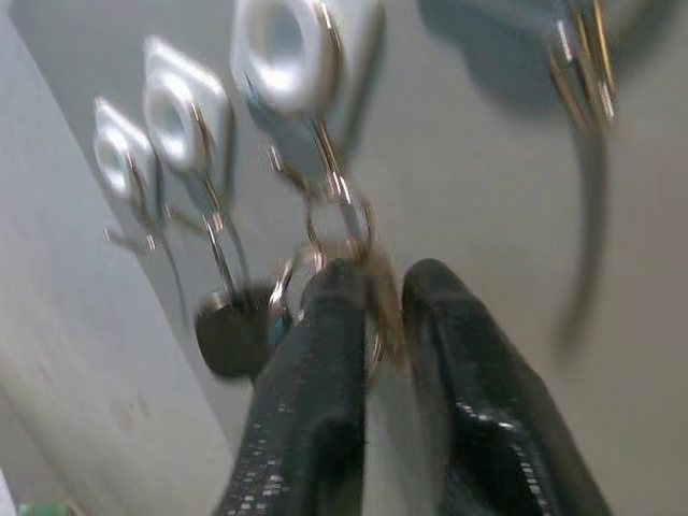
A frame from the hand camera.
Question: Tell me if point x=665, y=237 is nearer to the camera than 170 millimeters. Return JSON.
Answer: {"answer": true}

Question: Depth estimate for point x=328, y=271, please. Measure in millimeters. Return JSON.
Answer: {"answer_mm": 98}

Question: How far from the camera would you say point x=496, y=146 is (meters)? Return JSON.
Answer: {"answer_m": 0.094}

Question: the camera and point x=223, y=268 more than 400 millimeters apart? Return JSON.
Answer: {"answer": false}

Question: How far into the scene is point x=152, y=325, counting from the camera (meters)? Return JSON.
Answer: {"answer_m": 0.271}

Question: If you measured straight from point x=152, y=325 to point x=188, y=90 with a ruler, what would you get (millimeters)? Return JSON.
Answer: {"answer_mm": 176}

